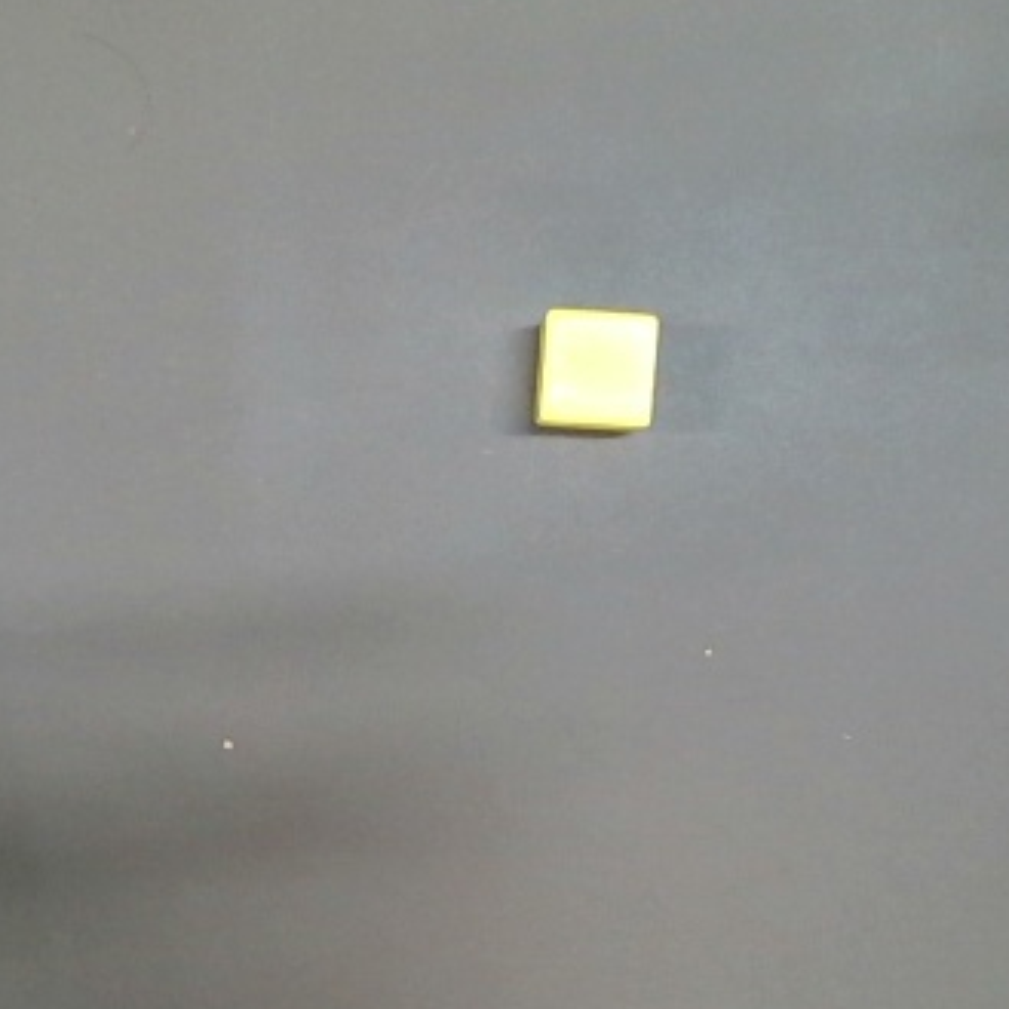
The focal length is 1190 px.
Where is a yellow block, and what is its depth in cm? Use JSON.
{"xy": [602, 372], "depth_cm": 53.0}
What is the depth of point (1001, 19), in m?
0.54
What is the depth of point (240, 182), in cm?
56.3
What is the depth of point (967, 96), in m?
0.55
